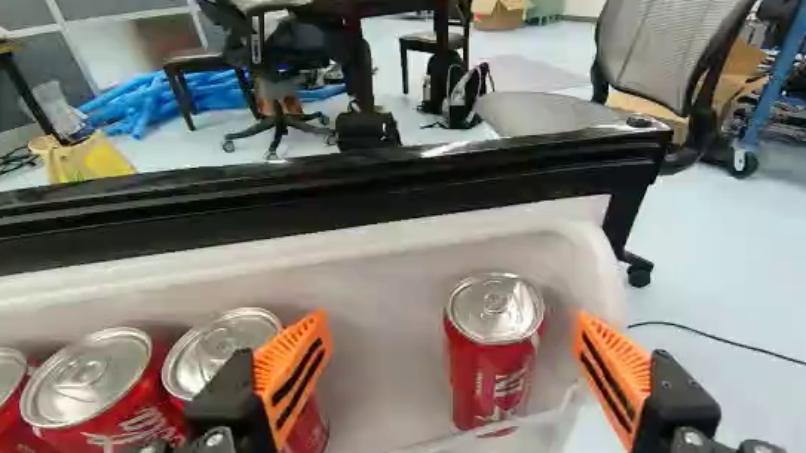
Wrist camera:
Can I get the width of the lone red can @ 492,369 (cm)? Reply in plain English.
From the image, the width of the lone red can @ 492,369 is estimated at 5 cm.
How long is the lone red can @ 492,369 in actual size (cm)? Reply in plain English.
In the real world, the longest dimension of the lone red can @ 492,369 is about 9 cm.
Estimate the true distance between the lone red can @ 492,369 and the fridge door @ 392,276. (in cm) Reply in plain English.
The direct distance between the lone red can @ 492,369 and the fridge door @ 392,276 works out to 7 cm.
